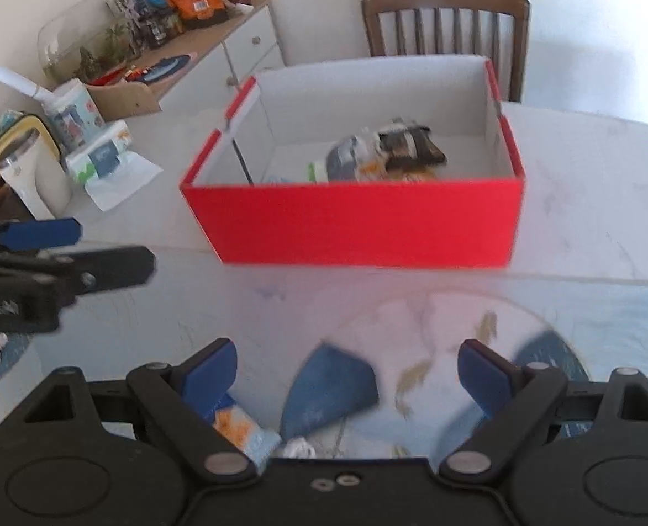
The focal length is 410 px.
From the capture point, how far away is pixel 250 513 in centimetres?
4.8

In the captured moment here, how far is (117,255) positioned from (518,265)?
31.9 centimetres

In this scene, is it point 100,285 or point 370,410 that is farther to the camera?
point 370,410

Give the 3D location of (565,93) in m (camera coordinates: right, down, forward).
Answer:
(0.726, -0.513, 1.010)

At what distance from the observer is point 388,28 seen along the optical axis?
100.0 cm

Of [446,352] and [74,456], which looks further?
[446,352]

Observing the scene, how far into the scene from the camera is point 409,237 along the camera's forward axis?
32.8 cm

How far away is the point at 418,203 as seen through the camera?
0.957 ft

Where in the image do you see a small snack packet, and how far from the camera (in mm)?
[242,430], 286 mm

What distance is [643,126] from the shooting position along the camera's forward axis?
424mm

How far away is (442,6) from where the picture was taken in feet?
2.96

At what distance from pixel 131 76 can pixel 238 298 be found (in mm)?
693

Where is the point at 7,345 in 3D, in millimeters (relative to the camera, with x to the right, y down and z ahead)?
(-414, 111, 410)

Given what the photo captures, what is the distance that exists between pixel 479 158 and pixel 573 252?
16.0 centimetres

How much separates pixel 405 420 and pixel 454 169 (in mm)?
281

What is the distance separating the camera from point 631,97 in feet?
3.04

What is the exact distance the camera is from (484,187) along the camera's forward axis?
0.27 meters

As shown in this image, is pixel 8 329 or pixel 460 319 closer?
pixel 8 329
